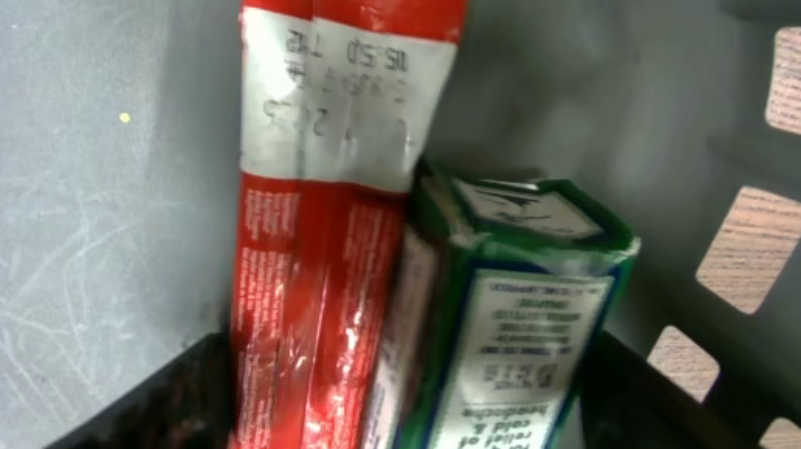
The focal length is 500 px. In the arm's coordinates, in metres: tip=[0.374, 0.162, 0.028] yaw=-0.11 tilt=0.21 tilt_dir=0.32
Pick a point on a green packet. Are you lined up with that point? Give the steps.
Green packet: at (504, 392)
Where the gripper would land: (405, 359)
Error right in the picture ≈ 0.012 m
Error up in the picture ≈ 0.008 m (measured in the arm's xy plane; from this camera angle, the point appears below the landing spot)
Picture right, in the arm's axes = (cos(yaw), sin(yaw)) = (cos(-0.11), sin(-0.11)) = (0.994, -0.110)
Picture up, in the arm's axes = (-sin(yaw), cos(yaw)) = (0.110, 0.994)
Move = error right × picture right + error up × picture up = 0.012 × (0.994, -0.110) + 0.008 × (0.110, 0.994) = (0.013, 0.007) m
Goal = tip + move = (0.374, 0.162) + (0.013, 0.007) = (0.387, 0.169) m
Length of the move = √(0.013² + 0.007²) = 0.015 m
Lined up (within 0.02 m)? 0.015 < 0.02, so yes
